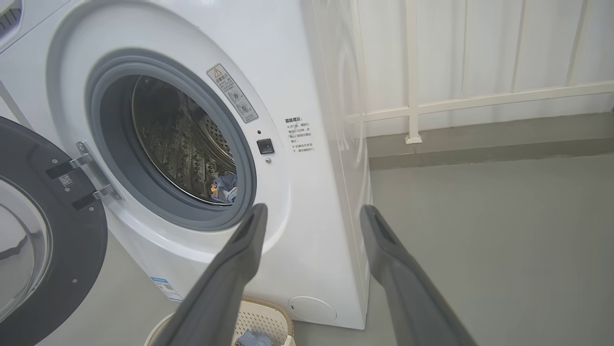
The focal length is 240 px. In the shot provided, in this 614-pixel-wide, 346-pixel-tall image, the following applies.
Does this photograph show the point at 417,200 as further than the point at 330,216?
Yes

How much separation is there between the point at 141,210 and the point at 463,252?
2.741ft

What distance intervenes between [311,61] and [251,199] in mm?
246

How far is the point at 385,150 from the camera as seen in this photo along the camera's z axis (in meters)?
1.147

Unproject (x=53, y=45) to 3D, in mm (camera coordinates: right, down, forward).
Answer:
(-392, -228, 332)

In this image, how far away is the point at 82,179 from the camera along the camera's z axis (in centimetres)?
45.3

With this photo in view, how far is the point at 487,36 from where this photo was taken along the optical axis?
88.9 cm

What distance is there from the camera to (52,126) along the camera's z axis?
0.420 metres

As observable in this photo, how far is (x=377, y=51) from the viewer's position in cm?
103.0

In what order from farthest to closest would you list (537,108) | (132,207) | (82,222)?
(537,108)
(132,207)
(82,222)

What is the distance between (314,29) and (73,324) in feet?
3.754

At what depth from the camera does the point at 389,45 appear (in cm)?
100.4

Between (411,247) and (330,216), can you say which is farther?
(411,247)

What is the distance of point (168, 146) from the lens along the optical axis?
56.1cm

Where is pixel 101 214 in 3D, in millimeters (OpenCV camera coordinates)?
(-443, 45, 489)

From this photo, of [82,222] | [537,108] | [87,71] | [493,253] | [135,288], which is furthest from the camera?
[537,108]

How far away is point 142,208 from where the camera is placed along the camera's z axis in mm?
519

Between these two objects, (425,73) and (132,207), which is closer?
(132,207)

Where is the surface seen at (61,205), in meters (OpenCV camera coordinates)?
(-0.475, 0.024, 0.428)

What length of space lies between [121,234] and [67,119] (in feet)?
0.921

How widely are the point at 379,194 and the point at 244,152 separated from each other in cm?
72.5

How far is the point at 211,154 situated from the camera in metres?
0.570

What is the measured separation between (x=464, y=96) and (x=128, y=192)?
1293mm
